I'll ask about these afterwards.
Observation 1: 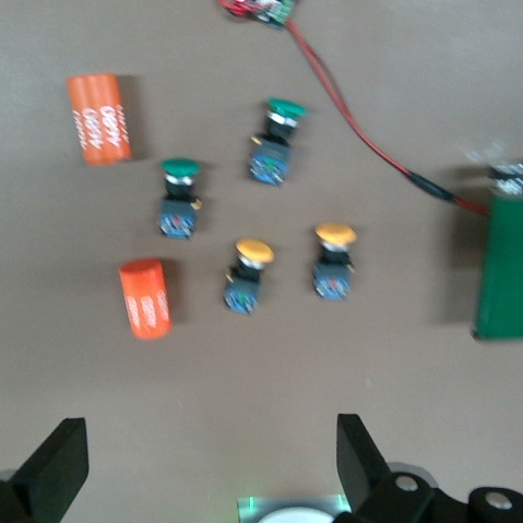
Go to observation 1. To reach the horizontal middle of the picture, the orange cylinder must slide right.
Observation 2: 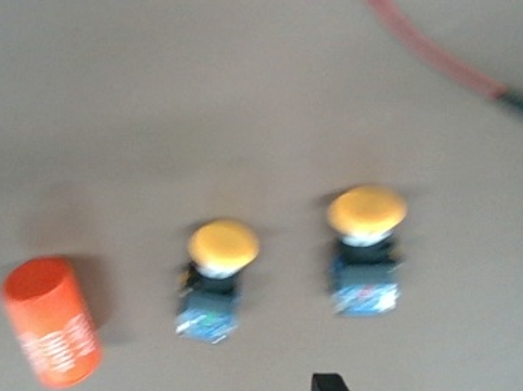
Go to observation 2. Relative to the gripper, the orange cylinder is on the left.
